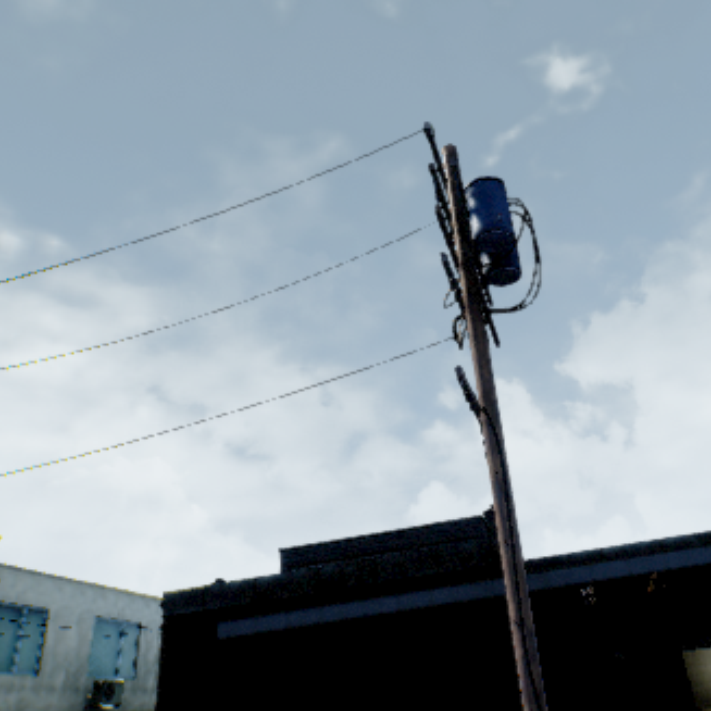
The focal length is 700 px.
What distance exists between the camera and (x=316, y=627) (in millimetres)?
20005

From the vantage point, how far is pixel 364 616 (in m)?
18.3

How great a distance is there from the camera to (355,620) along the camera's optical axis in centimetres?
1970

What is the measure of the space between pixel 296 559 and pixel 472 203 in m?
18.7

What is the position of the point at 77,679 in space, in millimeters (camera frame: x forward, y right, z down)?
(32218, -11031, 13316)

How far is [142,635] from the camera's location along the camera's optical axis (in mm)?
36739

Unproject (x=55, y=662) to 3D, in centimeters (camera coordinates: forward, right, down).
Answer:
(3122, -1154, 1217)

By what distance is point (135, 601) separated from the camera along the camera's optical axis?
36.7 metres

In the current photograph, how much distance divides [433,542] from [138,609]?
1962 cm

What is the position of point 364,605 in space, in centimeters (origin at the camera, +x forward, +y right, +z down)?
(1839, 46, 629)

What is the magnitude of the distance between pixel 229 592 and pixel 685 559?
41.1 feet

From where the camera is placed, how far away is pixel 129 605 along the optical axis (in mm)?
36184

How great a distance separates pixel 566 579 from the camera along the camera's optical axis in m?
16.9

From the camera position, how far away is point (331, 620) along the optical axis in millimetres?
18530

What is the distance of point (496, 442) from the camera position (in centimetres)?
746
